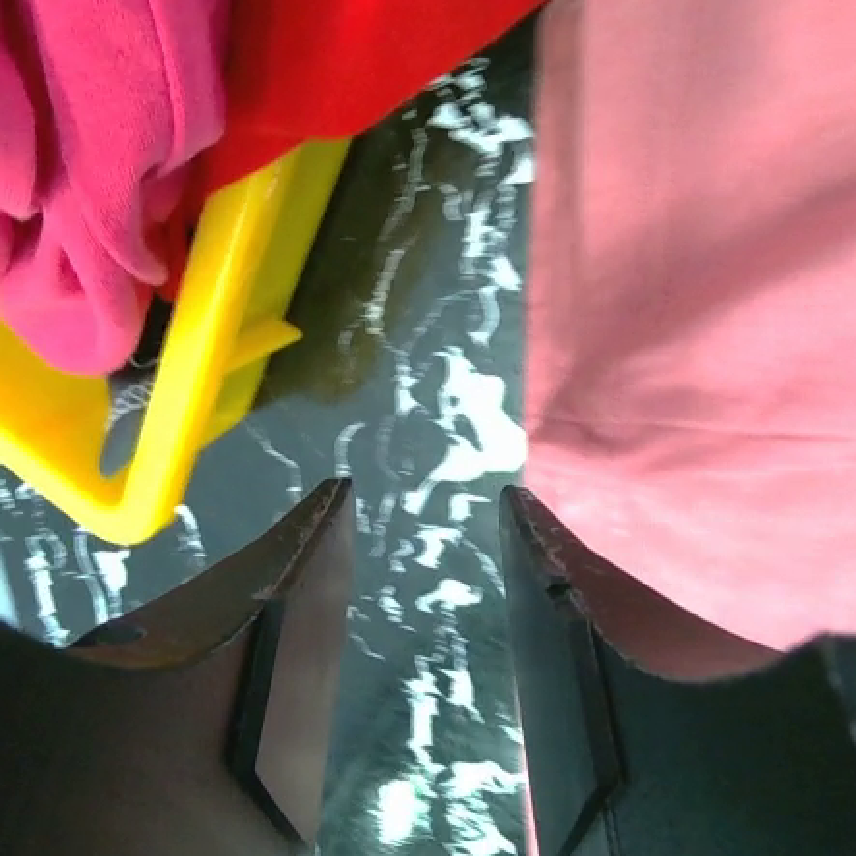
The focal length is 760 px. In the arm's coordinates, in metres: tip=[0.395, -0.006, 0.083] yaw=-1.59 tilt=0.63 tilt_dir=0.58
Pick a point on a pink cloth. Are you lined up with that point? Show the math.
Pink cloth: pixel (791, 344)
Going straight down, the gripper lands at: (527, 391)
Offset right in the image ≈ 0.065 m
Offset up in the image ≈ 0.022 m
Image right, in the arm's axes = (cos(yaw), sin(yaw)) = (cos(-1.59), sin(-1.59)) = (-0.019, -1.000)
Image up, in the arm's axes = (-sin(yaw), cos(yaw)) = (1.000, -0.019)
Move = offset right * image right + offset up * image up = 0.065 * (-0.019, -1.000) + 0.022 * (1.000, -0.019) = (0.021, -0.065) m
New position = tip + move = (0.395, -0.006) + (0.021, -0.065) = (0.416, -0.071) m
Length of the move = sqrt(0.021^2 + (-0.065)^2) = 0.068 m
Lined up (within 0.02 m)? 0.068 >= 0.02, so no
